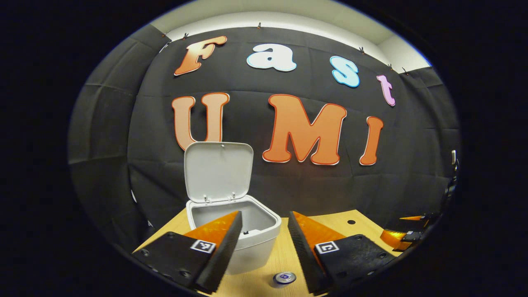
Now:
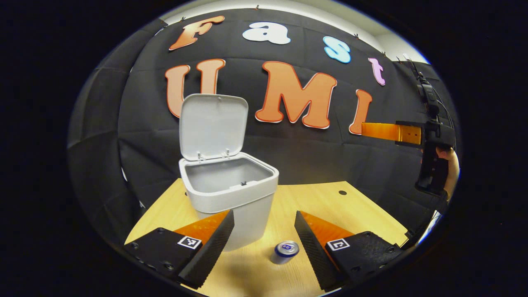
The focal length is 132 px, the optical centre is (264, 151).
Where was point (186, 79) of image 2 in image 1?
[192, 113]
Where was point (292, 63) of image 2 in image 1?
[299, 94]
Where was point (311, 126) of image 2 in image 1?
[320, 163]
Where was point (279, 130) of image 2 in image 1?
[287, 169]
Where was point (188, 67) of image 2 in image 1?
[193, 100]
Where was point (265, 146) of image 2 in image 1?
[272, 184]
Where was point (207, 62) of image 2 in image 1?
[212, 95]
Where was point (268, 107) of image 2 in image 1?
[276, 147]
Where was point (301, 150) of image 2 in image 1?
[309, 186]
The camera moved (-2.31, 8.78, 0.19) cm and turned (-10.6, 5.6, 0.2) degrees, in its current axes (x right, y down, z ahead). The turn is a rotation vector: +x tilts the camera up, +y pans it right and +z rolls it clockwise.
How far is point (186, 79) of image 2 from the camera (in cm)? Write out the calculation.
Match in image 1: (192, 113)
Lens distortion: too large to triangulate
Estimated depth ≈ 45.0 cm
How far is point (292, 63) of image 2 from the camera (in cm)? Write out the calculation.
Match in image 1: (299, 94)
Lens distortion: too large to triangulate
Estimated depth ≈ 47.4 cm
